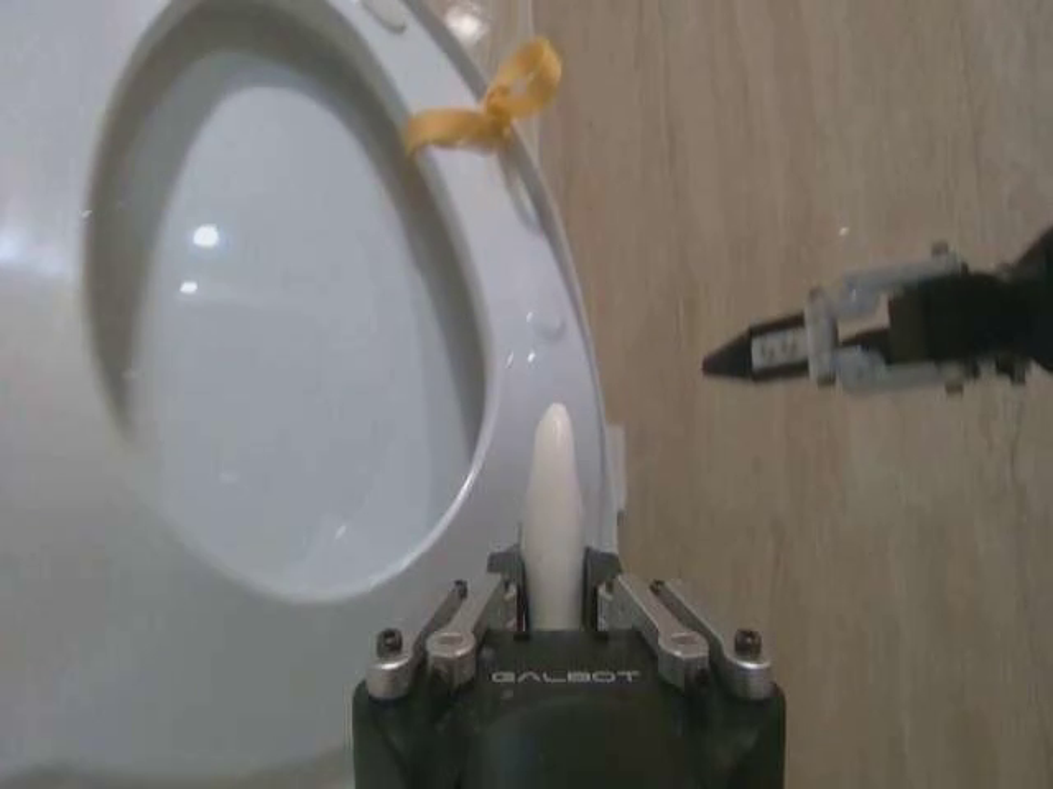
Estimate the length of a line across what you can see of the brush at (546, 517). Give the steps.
Real size ≈ 2.1 cm
Endpoints: (524, 518), (583, 516)
Size in the image = √((583 − 524)² + (518 − 516)²) = 59 px
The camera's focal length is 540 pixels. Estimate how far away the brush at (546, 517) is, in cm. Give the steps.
Distance from the camera = focal length × real size ÷ size in the image = 540 × 2.1 ÷ 59 = 19.2 cm
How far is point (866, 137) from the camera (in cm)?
50.7
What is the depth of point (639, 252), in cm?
71.8
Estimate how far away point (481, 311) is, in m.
0.34
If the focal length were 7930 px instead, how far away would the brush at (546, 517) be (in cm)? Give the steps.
Distance from the camera = focal length × real size ÷ size in the image = 7930 × 2.1 ÷ 59 = 282.3 cm
